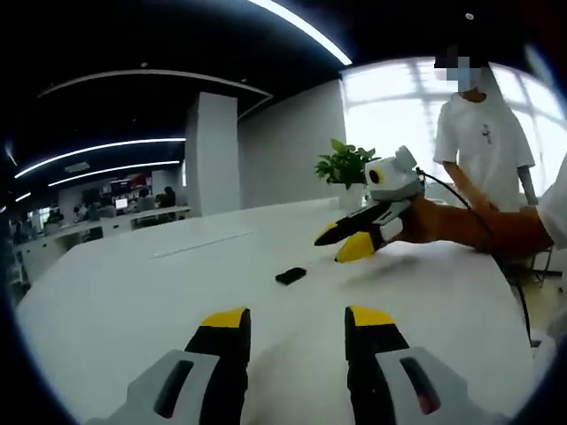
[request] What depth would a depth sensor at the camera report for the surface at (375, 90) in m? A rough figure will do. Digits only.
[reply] 1.9
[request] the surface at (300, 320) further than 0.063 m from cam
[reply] Yes.
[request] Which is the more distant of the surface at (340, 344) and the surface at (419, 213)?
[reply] surface at (419, 213)
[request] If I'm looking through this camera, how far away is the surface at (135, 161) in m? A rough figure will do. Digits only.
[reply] 3.6
